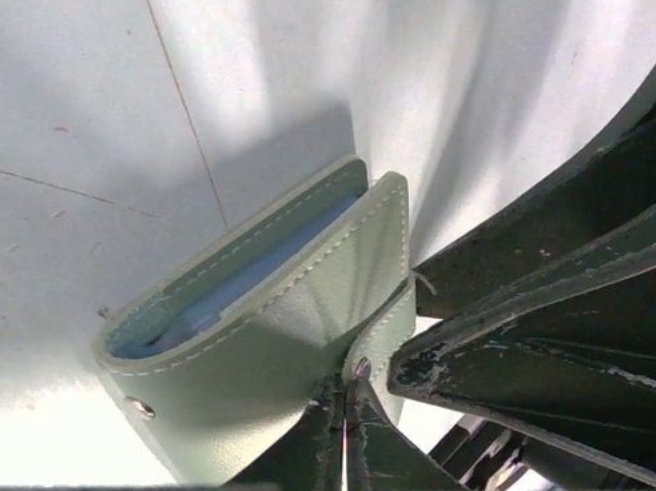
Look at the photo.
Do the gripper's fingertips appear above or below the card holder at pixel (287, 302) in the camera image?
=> below
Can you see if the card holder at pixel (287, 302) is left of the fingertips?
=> yes
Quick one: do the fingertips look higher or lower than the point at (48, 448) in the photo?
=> higher
